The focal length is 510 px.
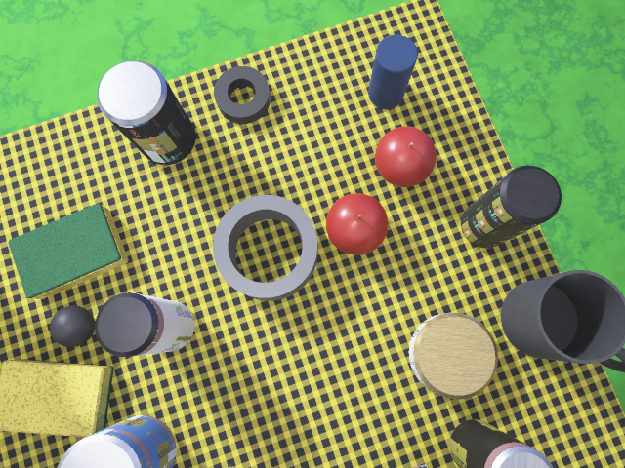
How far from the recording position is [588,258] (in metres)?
1.380

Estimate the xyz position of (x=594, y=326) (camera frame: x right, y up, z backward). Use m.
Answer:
(0.282, -0.092, -0.510)

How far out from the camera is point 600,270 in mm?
1373

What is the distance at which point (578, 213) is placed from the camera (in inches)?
55.27

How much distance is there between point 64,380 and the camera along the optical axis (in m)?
0.517

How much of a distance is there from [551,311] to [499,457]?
0.204 m

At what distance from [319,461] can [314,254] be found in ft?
0.700

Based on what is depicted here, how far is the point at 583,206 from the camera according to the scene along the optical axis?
1407 millimetres

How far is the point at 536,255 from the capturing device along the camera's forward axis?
1.846ft

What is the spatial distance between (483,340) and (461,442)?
0.327ft

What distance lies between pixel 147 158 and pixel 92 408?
0.271 m

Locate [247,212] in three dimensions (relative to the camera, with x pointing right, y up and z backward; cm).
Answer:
(-6.7, 2.3, -52.8)

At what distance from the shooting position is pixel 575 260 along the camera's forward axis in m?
1.379

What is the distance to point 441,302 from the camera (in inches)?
21.84

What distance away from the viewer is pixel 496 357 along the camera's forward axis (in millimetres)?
511

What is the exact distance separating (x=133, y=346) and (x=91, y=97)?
1280 millimetres

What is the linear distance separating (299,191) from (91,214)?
226mm

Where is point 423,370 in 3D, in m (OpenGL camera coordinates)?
(0.110, -0.136, -0.508)
